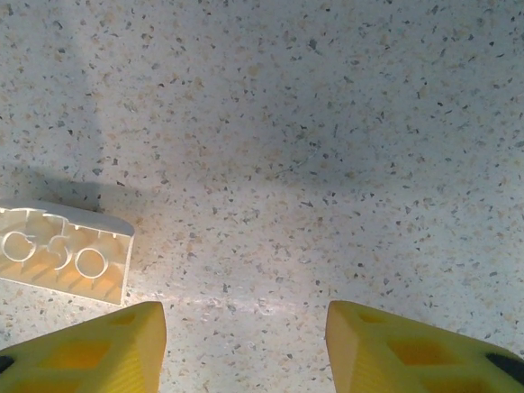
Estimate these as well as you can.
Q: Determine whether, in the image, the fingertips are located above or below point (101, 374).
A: Above.
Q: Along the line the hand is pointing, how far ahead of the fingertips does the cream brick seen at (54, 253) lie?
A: 2.0 in.
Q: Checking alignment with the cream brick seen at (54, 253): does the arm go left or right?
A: Left.
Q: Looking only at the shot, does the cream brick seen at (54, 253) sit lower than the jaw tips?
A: No.
